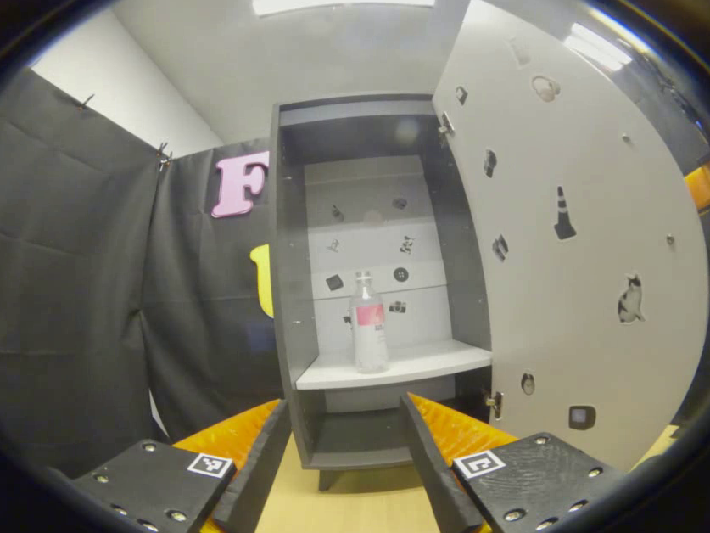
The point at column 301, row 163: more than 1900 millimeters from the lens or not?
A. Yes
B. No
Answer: B. No
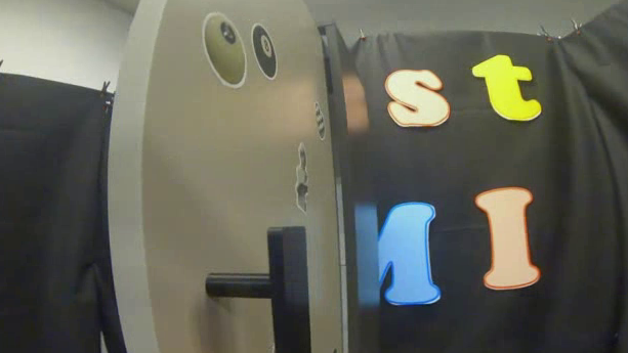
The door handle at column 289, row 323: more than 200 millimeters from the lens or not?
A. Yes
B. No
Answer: B. No
